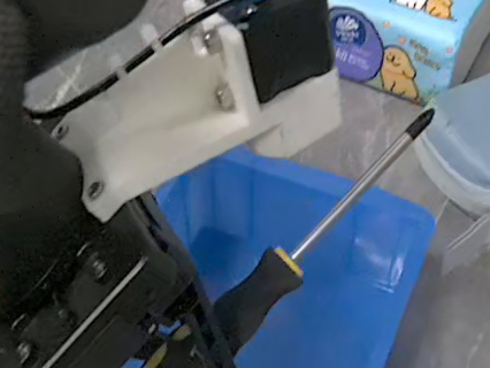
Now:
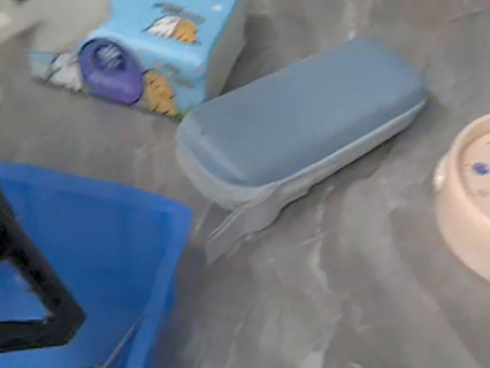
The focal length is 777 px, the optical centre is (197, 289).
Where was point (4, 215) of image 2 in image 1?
moved
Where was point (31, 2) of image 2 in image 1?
moved
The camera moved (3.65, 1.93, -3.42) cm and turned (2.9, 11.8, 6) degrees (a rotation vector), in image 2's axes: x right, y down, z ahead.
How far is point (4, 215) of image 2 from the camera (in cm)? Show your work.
Same point in image 1: it moved, so can't triangulate
Estimated depth ≈ 27.7 cm
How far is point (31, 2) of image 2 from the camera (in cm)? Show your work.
Same point in image 1: it moved, so can't triangulate
Estimated depth ≈ 24.8 cm
